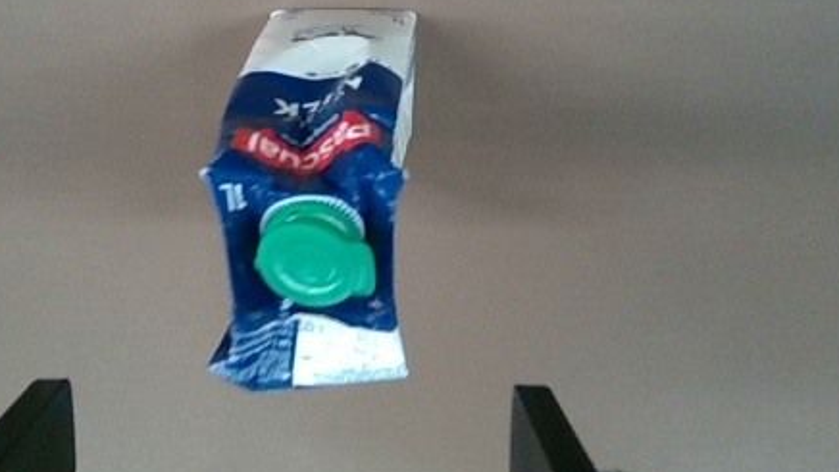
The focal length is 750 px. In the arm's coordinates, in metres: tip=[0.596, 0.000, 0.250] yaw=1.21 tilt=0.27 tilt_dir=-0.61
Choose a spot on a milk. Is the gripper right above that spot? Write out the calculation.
Milk: at (318, 228)
Going straight down, the gripper lands at: (321, 275)
Gap right in the picture ≈ -0.001 m
Gap up in the picture ≈ 0.016 m
Picture right, in the arm's axes = (cos(yaw), sin(yaw)) = (cos(1.21), sin(1.21)) = (0.353, 0.936)
Picture up, in the arm's axes = (-sin(yaw), cos(yaw)) = (-0.936, 0.353)
Move = gap right × picture right + gap up × picture up = -0.001 × (0.353, 0.936) + 0.016 × (-0.936, 0.353) = (-0.015, 0.005) m
Target = tip + move = (0.596, 0.000) + (-0.015, 0.005) = (0.581, 0.005) m
Length of the move = √((-0.015)² + 0.005²) = 0.016 m
Lined up (within 0.02 m)? 0.016 < 0.02, so yes
